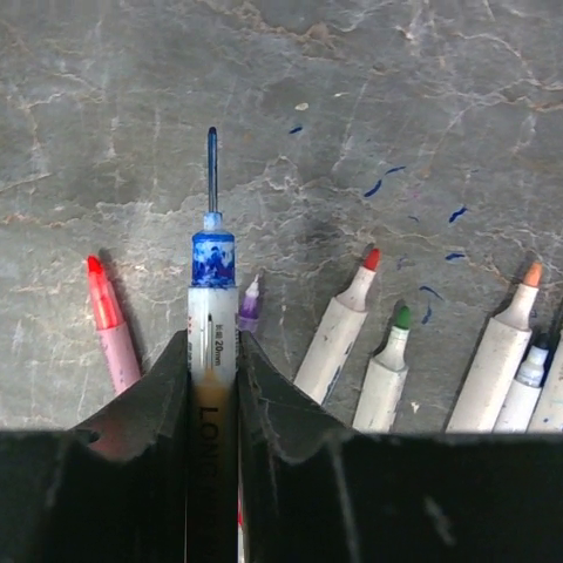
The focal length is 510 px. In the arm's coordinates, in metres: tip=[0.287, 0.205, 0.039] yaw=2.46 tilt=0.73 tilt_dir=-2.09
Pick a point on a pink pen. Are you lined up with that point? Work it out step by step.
Pink pen: at (112, 323)
Spot straight below the gripper: (228, 316)
Error right in the picture ≈ -0.042 m
Error up in the picture ≈ -0.003 m
Picture right, in the arm's axes = (cos(yaw), sin(yaw)) = (cos(2.46), sin(2.46)) = (-0.777, 0.630)
Picture up, in the arm's axes = (-sin(yaw), cos(yaw)) = (-0.630, -0.777)
Move = error right × picture right + error up × picture up = -0.042 × (-0.777, 0.630) + (-0.003) × (-0.630, -0.777) = (0.035, -0.024) m
Goal = tip + move = (0.287, 0.205) + (0.035, -0.024) = (0.322, 0.181) m
Length of the move = √(0.035² + (-0.024)²) = 0.042 m
Lined up (within 0.02 m)? 0.042 ≥ 0.02, so no
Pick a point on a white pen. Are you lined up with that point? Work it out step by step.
White pen: at (212, 294)
Spot straight below the gripper: (228, 316)
Error right in the picture ≈ 0.005 m (as if seen from straight overhead; perspective puts the point's pixel left of the landing spot)
Error up in the picture ≈ 0.021 m
Picture right, in the arm's axes = (cos(yaw), sin(yaw)) = (cos(2.46), sin(2.46)) = (-0.777, 0.630)
Picture up, in the arm's axes = (-sin(yaw), cos(yaw)) = (-0.630, -0.777)
Move = error right × picture right + error up × picture up = 0.005 × (-0.777, 0.630) + 0.021 × (-0.630, -0.777) = (-0.017, -0.013) m
Goal = tip + move = (0.287, 0.205) + (-0.017, -0.013) = (0.270, 0.192) m
Length of the move = √((-0.017)² + (-0.013)²) = 0.021 m
Lined up (within 0.02 m)? 0.021 ≥ 0.02, so no
